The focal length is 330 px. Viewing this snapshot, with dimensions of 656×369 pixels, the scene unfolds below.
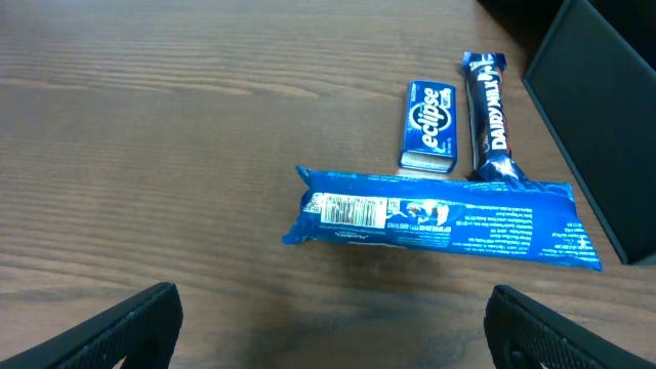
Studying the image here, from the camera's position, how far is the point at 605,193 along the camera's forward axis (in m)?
0.22

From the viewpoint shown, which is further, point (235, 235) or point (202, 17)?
point (202, 17)

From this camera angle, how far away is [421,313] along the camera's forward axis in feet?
0.63

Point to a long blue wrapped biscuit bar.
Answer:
(441, 221)

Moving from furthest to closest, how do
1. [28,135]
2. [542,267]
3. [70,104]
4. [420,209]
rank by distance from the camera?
[70,104] → [28,135] → [542,267] → [420,209]

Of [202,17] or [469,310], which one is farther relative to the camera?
[202,17]

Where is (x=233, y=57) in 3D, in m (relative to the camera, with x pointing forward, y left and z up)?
(0.337, 0.099, 0.129)

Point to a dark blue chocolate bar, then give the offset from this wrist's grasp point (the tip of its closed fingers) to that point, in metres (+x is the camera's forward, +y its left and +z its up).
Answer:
(490, 117), offset (0.144, -0.117, 0.082)

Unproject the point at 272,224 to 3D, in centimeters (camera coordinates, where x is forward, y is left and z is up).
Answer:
(22.7, 4.0, -2.7)

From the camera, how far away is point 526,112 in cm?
28.3

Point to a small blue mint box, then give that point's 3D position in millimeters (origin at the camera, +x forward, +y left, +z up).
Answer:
(431, 125), at (245, -74, 44)

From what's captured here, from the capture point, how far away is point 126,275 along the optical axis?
20.9cm

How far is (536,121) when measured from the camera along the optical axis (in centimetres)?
27.7

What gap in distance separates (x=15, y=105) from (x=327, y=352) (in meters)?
0.35

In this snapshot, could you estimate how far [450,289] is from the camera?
199mm

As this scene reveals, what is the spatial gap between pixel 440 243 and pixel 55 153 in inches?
11.93

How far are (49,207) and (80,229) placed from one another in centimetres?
3.5

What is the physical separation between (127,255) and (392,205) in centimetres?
17.3

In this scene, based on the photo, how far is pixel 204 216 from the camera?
0.23 m

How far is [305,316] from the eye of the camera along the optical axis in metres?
0.19
